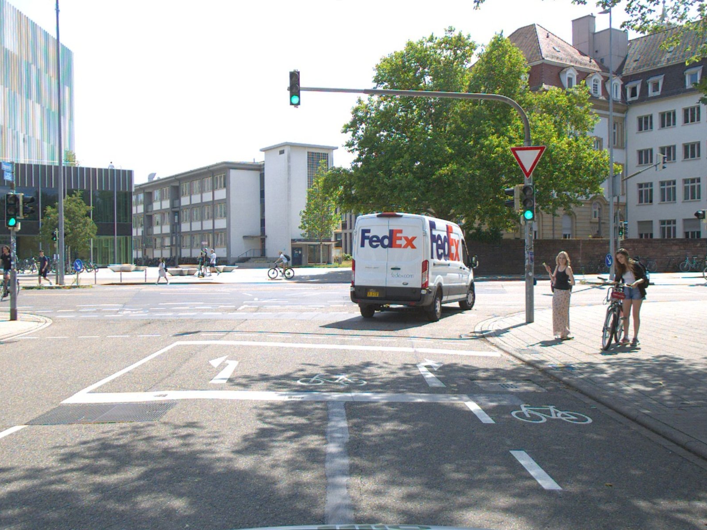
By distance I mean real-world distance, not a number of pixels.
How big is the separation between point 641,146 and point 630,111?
3548 millimetres

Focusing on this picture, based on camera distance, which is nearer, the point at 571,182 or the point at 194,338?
the point at 194,338

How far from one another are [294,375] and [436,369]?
205 cm

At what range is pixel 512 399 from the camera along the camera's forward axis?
8073 millimetres

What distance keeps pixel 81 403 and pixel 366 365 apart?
13.6ft

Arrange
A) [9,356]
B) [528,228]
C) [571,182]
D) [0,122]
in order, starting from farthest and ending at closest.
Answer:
1. [0,122]
2. [528,228]
3. [571,182]
4. [9,356]

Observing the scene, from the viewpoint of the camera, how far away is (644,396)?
8007 millimetres

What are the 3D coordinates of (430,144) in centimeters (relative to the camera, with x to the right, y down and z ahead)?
(493, -742, 4615)

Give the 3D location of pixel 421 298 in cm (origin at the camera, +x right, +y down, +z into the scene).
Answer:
(159, 74, 1671)

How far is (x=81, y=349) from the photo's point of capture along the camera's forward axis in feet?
41.6

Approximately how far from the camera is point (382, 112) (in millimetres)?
50921

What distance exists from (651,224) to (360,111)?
109 feet

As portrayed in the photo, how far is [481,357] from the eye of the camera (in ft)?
37.9

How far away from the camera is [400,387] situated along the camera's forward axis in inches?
343

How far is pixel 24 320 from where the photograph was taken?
737 inches

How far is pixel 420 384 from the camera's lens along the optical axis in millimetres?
8837

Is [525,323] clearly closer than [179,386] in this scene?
No

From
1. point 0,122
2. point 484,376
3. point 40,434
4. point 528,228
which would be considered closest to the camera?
point 40,434

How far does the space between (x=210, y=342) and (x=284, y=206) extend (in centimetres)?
6607

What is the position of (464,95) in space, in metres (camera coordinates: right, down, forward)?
(2.70, -3.94, 17.47)

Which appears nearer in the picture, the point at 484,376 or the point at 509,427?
the point at 509,427

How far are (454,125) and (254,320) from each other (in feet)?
107

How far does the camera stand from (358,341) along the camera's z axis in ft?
44.0
